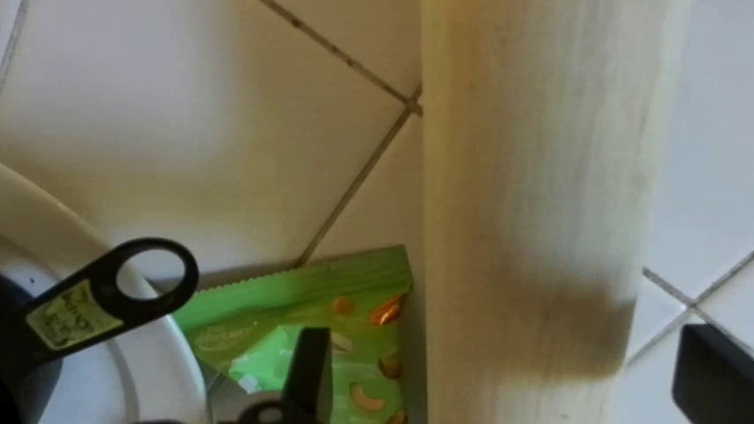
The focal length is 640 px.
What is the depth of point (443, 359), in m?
0.163
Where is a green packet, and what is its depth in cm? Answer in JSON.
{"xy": [245, 318], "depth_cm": 22.2}
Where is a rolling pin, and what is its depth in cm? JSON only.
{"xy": [554, 25], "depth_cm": 11.6}
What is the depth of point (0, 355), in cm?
19.9
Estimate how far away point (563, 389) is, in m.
0.154
